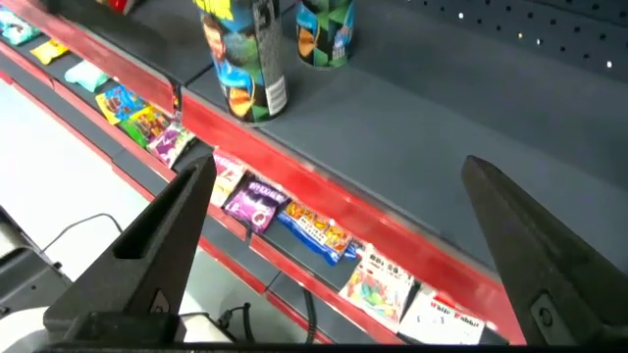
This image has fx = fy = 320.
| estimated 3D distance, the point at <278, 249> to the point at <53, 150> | 139.7 centimeters |
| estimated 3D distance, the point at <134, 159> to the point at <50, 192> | 43.5 centimeters |
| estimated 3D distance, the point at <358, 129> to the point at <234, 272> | 90.5 centimeters |
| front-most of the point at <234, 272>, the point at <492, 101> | the point at <492, 101> |
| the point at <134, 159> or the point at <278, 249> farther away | the point at <134, 159> |
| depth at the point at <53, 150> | 148.6 centimeters |
